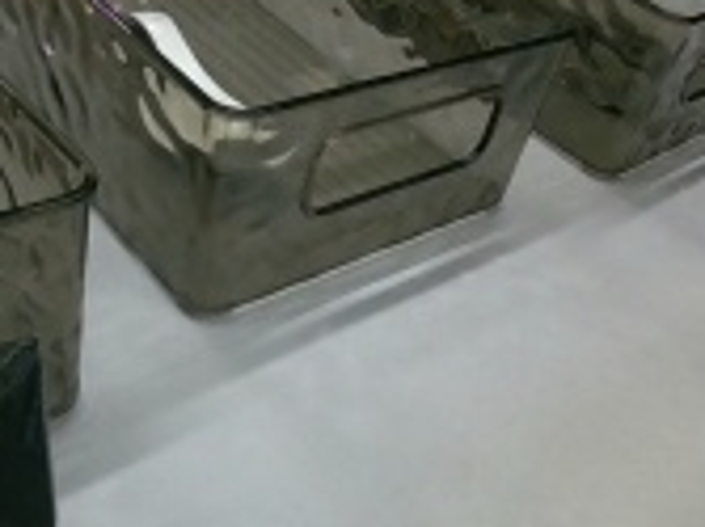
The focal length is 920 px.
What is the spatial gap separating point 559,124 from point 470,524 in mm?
216

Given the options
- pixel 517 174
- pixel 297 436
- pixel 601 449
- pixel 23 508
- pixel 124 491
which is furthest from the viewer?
pixel 517 174

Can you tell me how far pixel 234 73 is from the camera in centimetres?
39.7

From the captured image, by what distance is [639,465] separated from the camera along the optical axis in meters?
0.28

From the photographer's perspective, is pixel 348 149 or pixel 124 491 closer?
pixel 124 491

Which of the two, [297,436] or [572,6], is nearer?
[297,436]

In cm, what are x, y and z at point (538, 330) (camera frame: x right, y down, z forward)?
(6.4, 2.4, 31.8)

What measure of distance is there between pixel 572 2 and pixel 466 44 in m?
0.05

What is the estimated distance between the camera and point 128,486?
0.765 feet

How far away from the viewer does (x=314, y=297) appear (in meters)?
0.30

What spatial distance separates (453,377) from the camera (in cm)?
29.2

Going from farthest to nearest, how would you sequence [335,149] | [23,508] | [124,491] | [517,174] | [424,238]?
[517,174]
[335,149]
[424,238]
[124,491]
[23,508]

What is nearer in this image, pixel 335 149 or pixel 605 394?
pixel 605 394

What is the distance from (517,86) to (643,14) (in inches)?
3.20

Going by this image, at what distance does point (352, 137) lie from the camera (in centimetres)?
38.0

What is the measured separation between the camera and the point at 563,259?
13.90 inches

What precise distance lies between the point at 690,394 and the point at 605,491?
0.06 metres

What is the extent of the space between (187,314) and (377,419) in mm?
68

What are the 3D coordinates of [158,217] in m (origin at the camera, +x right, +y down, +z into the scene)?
(-0.059, -0.014, 0.279)

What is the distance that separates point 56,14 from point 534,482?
205 millimetres

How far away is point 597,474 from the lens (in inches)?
10.78

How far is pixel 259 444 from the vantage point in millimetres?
253

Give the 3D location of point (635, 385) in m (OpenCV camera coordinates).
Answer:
(0.095, 0.041, 0.308)
